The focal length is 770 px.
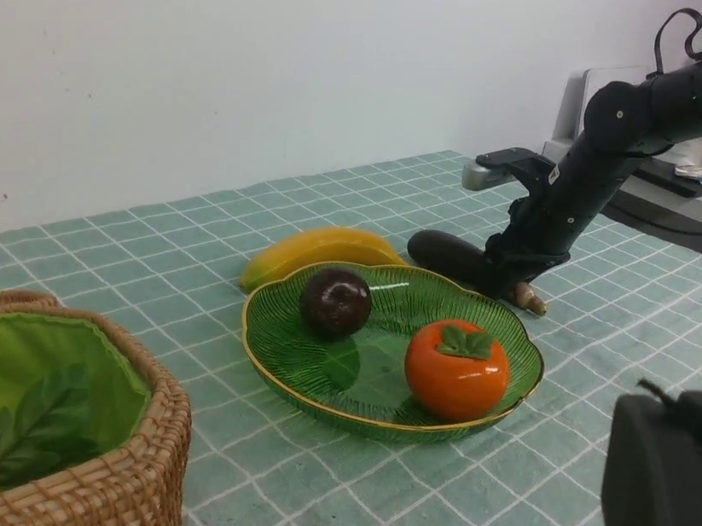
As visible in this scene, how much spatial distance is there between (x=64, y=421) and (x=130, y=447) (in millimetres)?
90

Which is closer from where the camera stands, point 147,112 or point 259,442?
point 259,442

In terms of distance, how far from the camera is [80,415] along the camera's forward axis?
0.423 meters

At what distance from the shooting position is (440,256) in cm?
76.9

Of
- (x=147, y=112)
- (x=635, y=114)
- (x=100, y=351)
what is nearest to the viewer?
(x=100, y=351)

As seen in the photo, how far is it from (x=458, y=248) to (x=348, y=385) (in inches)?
8.36

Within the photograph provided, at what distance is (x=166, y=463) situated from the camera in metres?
0.355

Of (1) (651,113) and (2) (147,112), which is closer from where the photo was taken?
(1) (651,113)

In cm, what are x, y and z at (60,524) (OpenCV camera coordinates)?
(-11.6, 10.5, 31.5)

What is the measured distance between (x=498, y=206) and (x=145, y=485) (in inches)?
30.97

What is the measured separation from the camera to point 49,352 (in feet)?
1.417

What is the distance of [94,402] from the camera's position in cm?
42.4

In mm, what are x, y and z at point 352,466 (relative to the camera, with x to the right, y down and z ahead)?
(1, 144, 547)

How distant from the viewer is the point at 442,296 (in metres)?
0.705

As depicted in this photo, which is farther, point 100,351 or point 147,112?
point 147,112

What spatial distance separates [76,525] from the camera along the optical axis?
0.321 m

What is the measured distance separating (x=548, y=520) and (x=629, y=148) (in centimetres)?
28.4

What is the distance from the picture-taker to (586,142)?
0.620 m

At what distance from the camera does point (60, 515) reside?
12.46 inches

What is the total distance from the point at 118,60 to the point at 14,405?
17.30 inches

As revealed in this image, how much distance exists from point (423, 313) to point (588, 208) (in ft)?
0.562

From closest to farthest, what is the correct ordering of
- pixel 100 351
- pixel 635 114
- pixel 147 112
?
1. pixel 100 351
2. pixel 635 114
3. pixel 147 112

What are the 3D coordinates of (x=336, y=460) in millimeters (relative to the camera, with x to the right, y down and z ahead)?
(-10, 141, 550)
